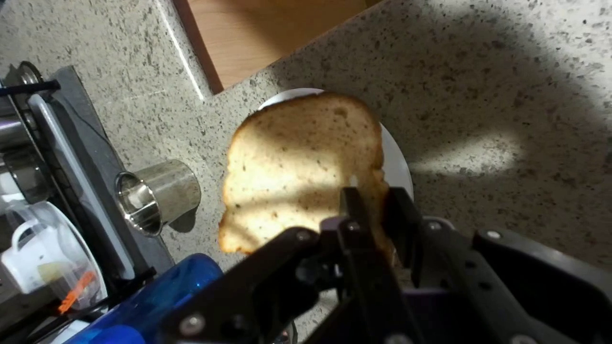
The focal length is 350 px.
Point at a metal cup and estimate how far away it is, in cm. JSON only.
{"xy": [158, 190], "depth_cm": 48.3}
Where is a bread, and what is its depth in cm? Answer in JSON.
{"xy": [307, 145], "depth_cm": 17.5}
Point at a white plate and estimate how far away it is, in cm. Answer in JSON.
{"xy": [398, 178], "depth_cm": 34.9}
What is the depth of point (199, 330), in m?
0.080
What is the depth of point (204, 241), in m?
0.585
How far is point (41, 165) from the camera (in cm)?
61.7
